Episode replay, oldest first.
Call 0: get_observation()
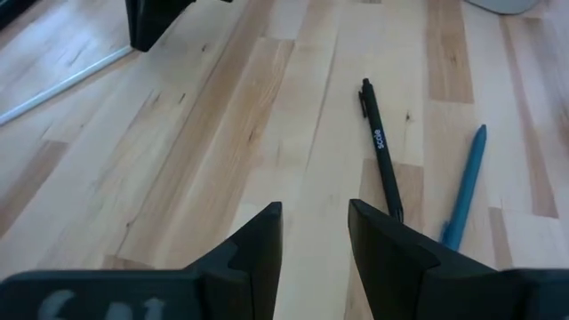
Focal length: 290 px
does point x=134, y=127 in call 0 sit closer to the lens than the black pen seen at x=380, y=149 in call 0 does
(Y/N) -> N
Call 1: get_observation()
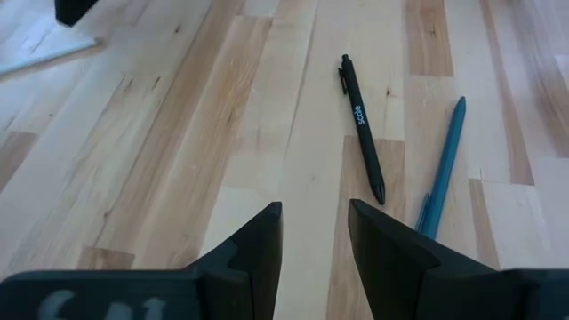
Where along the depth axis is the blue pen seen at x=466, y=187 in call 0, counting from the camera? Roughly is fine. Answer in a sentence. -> The photo places the blue pen seen at x=466, y=187 in call 0 at a depth of 8 inches.
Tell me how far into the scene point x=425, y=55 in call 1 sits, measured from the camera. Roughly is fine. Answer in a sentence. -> As far as I can tell, point x=425, y=55 in call 1 is 11 inches from the camera.
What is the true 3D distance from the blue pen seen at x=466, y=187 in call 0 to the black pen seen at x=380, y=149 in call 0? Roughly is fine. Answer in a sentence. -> The Euclidean distance from the blue pen seen at x=466, y=187 in call 0 to the black pen seen at x=380, y=149 in call 0 measures 3 inches.
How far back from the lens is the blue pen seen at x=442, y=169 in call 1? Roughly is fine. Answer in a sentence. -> The blue pen seen at x=442, y=169 in call 1 lies at roughly 8 inches from the camera.
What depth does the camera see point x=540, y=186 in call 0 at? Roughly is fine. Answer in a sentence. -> Seen from the camera, point x=540, y=186 in call 0 lies at a depth of 8 inches.
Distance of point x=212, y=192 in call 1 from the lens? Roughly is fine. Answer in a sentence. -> Relative to the camera, point x=212, y=192 in call 1 sits at a depth of 9 inches.
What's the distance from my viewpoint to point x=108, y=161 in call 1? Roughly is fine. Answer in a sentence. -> Point x=108, y=161 in call 1 lies at roughly 9 inches from the camera.
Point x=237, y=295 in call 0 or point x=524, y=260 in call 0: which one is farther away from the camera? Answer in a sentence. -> Measured from the camera, the farther of point x=237, y=295 in call 0 and point x=524, y=260 in call 0 is point x=524, y=260 in call 0.
